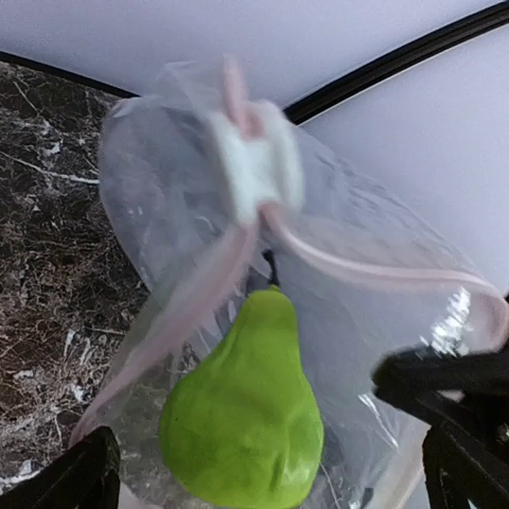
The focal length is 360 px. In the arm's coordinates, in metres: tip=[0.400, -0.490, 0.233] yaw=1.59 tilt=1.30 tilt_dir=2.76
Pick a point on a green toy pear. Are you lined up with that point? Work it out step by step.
Green toy pear: pixel (247, 417)
Where the gripper would land if lowered vertically: (203, 454)
Error right in the picture ≈ 0.006 m
Error up in the picture ≈ 0.013 m
Picture right, in the arm's axes = (cos(yaw), sin(yaw)) = (cos(1.59), sin(1.59)) = (-0.019, 1.000)
Picture up, in the arm's axes = (-sin(yaw), cos(yaw)) = (-1.000, -0.019)
Move = error right * picture right + error up * picture up = 0.006 * (-0.019, 1.000) + 0.013 * (-1.000, -0.019) = (-0.013, 0.006) m
Goal = tip + move = (0.400, -0.490) + (-0.013, 0.006) = (0.387, -0.484) m
Length of the move = sqrt((-0.013)^2 + 0.006^2) = 0.014 m
Lined up (within 0.02 m)? 0.014 < 0.02, so yes
